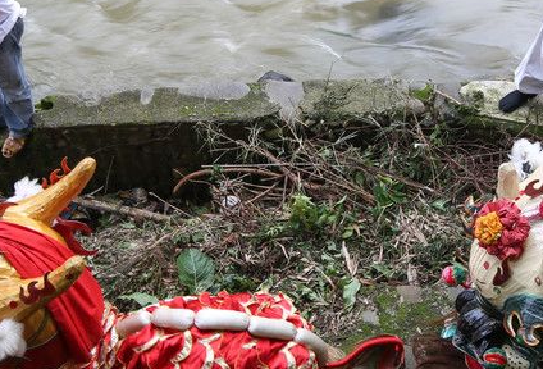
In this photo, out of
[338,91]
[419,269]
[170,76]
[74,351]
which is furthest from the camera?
[170,76]

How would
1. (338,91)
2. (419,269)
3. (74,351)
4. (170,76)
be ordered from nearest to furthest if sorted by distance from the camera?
(74,351)
(419,269)
(338,91)
(170,76)

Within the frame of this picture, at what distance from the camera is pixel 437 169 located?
187 inches

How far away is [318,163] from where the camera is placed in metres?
4.76

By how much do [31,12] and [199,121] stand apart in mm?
3733

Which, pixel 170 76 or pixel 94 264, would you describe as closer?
pixel 94 264

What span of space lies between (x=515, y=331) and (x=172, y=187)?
108 inches

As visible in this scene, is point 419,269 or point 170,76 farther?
point 170,76

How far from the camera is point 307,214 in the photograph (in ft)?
14.4

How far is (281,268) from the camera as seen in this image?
169 inches

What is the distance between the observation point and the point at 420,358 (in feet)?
11.5

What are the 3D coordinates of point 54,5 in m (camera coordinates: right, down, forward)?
(-1.96, -1.62, 8.03)

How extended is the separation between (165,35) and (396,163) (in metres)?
3.53

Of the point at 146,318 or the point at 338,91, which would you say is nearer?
the point at 146,318

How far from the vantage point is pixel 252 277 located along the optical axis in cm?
428

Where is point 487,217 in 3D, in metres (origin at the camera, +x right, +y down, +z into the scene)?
(0.71, 0.11, 2.85)

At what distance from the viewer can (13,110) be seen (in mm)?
4854

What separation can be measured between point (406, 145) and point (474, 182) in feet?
1.62

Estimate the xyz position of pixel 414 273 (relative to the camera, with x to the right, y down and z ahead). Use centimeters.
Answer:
(68, 42, 415)

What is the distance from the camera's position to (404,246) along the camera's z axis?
14.2 ft

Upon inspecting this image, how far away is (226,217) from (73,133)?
1.04 metres

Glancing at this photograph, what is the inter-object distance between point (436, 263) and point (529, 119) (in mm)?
1288

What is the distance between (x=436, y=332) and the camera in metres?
3.69
